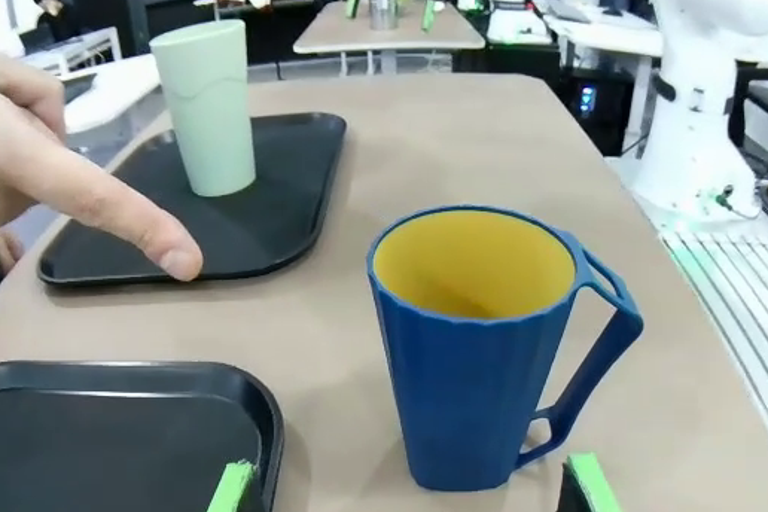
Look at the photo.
Distance (the black tray at (73, 463), the taller pale mint-green tumbler at (201, 57)): 332 mm
required jaw opening for the blue cup at (477, 285): 99 mm
distance camera to the taller pale mint-green tumbler at (201, 57): 390 mm
the blue cup at (477, 285) depth estimate: 236 mm
